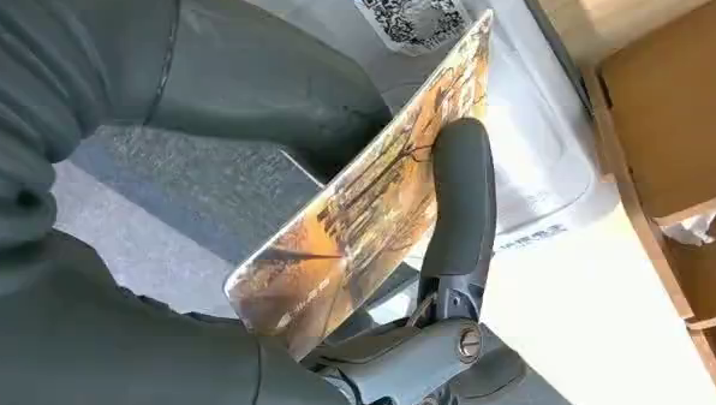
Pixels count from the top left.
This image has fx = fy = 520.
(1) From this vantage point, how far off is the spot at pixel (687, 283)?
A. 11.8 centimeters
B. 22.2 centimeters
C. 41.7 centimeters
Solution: A
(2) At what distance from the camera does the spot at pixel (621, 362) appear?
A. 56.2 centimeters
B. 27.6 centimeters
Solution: B
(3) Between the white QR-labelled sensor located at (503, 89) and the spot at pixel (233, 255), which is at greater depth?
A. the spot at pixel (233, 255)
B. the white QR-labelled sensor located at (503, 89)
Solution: A
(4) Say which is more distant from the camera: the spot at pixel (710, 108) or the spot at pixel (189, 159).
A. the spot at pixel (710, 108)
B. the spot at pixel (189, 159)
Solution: B
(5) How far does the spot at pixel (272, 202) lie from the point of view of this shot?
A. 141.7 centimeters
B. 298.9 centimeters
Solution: A
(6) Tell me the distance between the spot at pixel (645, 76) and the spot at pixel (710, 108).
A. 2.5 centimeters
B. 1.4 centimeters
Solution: A
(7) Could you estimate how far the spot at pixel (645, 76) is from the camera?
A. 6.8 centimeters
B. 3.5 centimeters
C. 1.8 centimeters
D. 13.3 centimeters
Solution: D
